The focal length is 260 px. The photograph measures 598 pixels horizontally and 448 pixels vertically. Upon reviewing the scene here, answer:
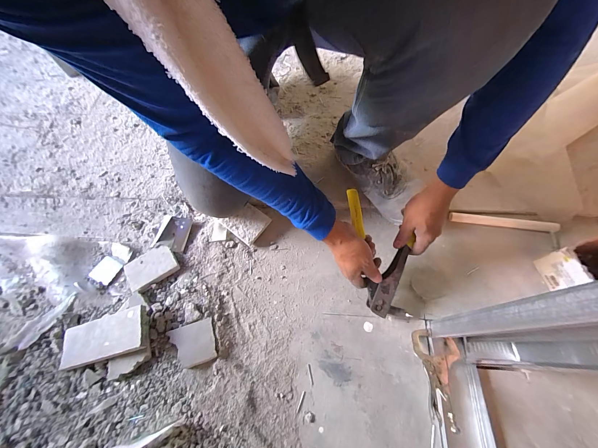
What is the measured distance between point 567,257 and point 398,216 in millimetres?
305

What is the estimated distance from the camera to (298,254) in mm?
591

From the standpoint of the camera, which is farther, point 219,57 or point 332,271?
point 332,271

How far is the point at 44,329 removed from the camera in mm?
513

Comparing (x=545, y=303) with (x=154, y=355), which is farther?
(x=154, y=355)

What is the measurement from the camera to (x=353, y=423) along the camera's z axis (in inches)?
17.83

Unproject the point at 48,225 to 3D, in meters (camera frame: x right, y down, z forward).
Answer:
(-0.631, 0.005, 0.649)

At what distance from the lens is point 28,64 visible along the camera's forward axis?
3.335 ft

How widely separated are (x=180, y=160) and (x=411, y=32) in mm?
415

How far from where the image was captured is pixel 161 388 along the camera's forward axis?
471mm

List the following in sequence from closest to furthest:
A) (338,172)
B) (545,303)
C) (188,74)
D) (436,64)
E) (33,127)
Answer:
1. (188,74)
2. (436,64)
3. (545,303)
4. (338,172)
5. (33,127)

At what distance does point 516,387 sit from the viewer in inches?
18.62

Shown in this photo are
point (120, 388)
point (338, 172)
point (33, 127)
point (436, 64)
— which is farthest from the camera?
point (33, 127)

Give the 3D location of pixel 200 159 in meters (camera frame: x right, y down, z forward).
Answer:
(-0.134, -0.087, 0.349)

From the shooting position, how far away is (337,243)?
1.444ft

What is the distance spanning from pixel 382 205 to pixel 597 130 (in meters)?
0.638

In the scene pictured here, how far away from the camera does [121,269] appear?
58.6 cm

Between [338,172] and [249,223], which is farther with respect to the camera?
[338,172]

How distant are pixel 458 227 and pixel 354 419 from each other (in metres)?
0.460

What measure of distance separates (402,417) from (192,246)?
53.9 centimetres

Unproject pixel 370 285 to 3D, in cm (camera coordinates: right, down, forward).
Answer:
(13.9, 12.0, 50.0)

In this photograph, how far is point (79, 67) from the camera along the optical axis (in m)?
0.225

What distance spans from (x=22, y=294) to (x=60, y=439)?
0.307 m
